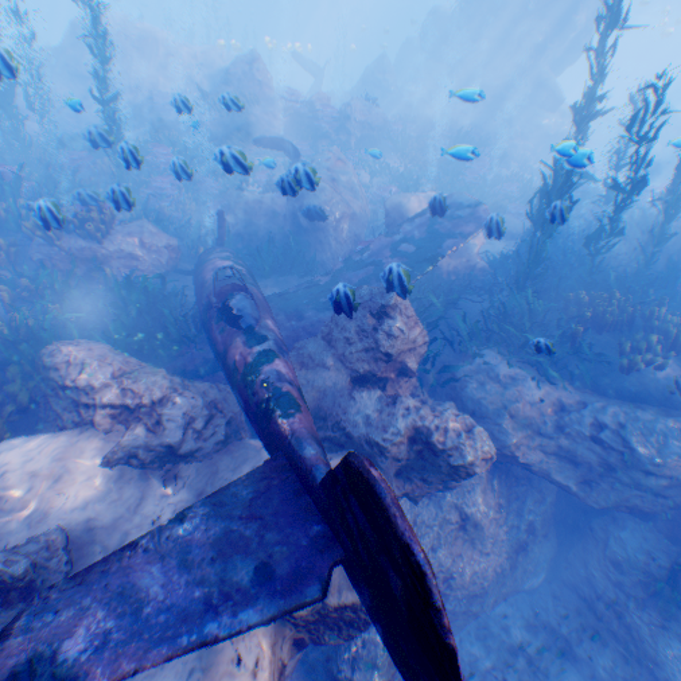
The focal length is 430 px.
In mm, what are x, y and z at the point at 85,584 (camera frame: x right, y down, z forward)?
(-2025, 1931, 3633)

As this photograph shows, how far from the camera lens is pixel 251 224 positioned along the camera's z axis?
46.4 feet

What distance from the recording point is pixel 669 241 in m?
14.9

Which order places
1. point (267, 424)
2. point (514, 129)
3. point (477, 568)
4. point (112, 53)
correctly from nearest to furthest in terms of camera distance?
1. point (267, 424)
2. point (477, 568)
3. point (112, 53)
4. point (514, 129)

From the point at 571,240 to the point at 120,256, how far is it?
1371 cm

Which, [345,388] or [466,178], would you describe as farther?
[466,178]

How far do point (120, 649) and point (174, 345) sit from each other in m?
6.65

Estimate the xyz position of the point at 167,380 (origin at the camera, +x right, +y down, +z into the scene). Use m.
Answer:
(-2.61, 0.58, 6.67)

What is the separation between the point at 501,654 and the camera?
1029 centimetres

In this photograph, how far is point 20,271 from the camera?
1044 centimetres

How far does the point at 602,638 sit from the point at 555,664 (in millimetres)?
1297

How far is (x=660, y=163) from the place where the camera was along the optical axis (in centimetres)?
2838

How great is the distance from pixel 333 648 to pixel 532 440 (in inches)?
195

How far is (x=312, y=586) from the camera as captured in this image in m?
3.49

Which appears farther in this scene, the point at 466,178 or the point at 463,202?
the point at 466,178

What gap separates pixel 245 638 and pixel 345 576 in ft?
3.75

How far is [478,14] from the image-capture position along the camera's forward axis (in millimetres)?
26907

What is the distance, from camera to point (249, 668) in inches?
172

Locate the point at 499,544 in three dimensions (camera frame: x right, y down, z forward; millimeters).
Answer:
(3242, 4085, 8875)

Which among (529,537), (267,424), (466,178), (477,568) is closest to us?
(267,424)

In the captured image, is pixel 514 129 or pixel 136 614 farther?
pixel 514 129

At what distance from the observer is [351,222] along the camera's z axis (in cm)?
1335

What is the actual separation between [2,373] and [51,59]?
1101 inches
